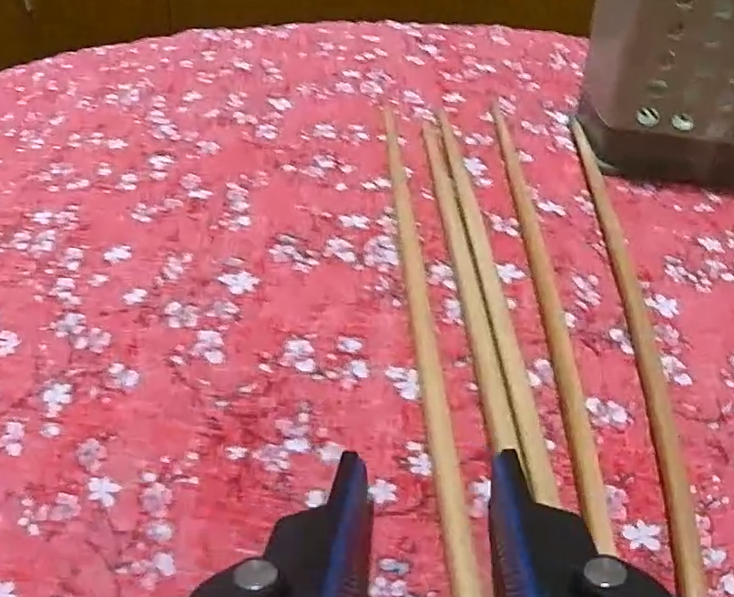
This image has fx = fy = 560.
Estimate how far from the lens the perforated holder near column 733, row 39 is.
The perforated holder near column 733, row 39 appears at a camera distance of 17.3 centimeters.

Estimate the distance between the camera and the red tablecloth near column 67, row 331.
The camera sees the red tablecloth near column 67, row 331 at a depth of 17.5 centimeters.

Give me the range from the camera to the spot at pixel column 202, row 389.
The spot at pixel column 202, row 389 is at a depth of 15.7 centimeters.

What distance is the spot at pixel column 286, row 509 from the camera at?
Seen from the camera, the spot at pixel column 286, row 509 lies at a depth of 13.1 centimeters.

